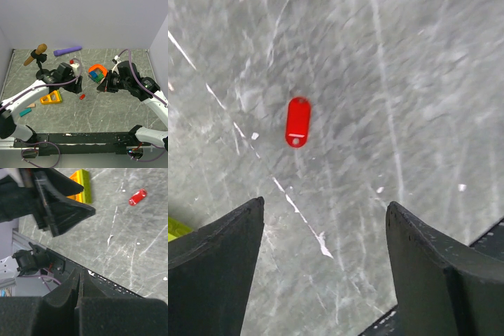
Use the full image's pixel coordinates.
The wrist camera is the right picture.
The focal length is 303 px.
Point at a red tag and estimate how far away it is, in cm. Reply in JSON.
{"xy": [297, 121], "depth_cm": 29.3}
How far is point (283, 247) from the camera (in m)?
0.312
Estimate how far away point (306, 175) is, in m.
0.306
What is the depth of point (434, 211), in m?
0.356
